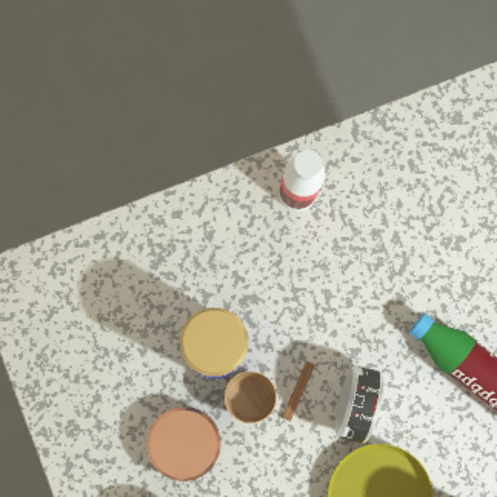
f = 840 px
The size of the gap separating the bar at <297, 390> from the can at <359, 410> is 3.9 cm.
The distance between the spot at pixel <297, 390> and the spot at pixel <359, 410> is 10.1 cm.
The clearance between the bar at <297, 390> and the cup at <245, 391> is 2.0 cm.
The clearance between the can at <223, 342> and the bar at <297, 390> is 6.9 cm.
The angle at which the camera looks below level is 79 deg.
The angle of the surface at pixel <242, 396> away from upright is 90 deg.
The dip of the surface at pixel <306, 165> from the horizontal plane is 1 deg.
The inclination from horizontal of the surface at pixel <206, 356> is 0 deg.
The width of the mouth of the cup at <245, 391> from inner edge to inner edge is 5.7 cm.
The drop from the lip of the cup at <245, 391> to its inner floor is 4.0 cm.
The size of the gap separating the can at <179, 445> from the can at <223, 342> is 3.8 cm.
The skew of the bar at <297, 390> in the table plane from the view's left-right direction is 66 deg.
